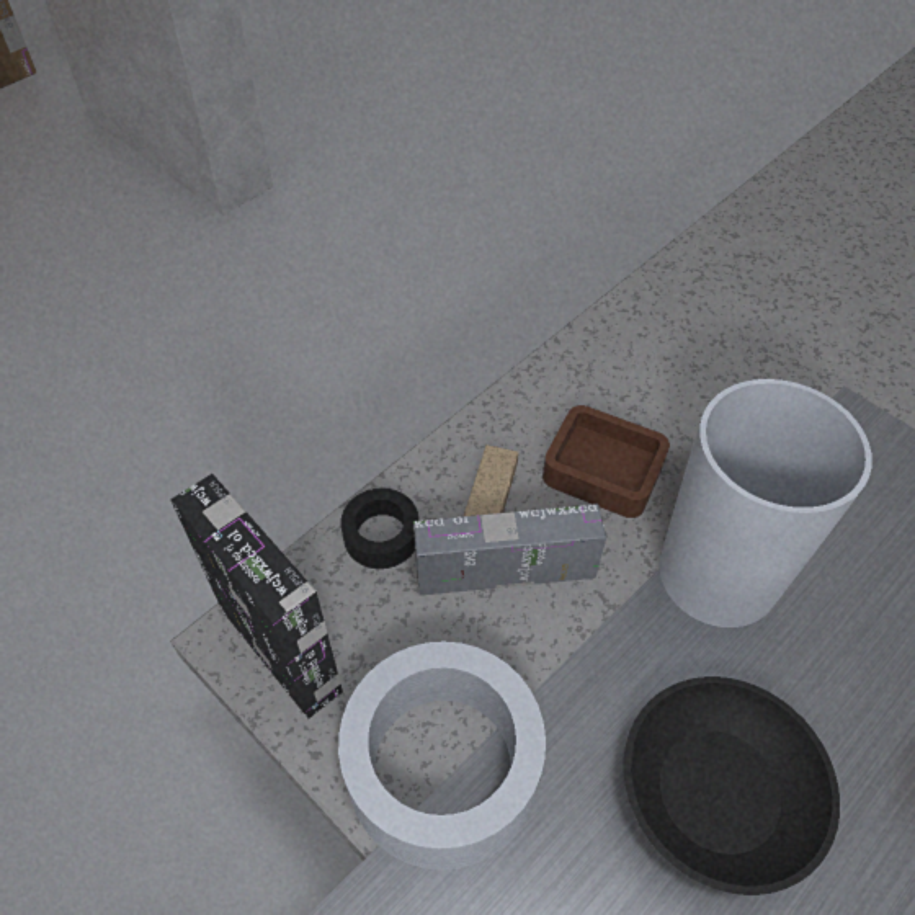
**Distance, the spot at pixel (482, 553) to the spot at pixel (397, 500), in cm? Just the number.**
8

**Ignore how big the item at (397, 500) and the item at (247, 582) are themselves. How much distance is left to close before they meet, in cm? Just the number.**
6

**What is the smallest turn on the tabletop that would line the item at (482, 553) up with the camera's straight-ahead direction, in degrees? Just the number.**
83

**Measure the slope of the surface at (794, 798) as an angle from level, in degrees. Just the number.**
38

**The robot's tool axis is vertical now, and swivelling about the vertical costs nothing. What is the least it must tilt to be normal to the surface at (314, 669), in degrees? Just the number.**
90

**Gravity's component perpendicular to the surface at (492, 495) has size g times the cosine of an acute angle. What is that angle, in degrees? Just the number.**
0

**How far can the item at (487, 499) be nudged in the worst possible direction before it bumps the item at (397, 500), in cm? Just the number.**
3

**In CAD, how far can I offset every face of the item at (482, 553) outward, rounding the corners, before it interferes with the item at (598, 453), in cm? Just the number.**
3

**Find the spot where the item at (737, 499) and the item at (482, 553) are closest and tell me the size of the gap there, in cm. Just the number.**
4

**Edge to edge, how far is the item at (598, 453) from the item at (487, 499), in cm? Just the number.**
2

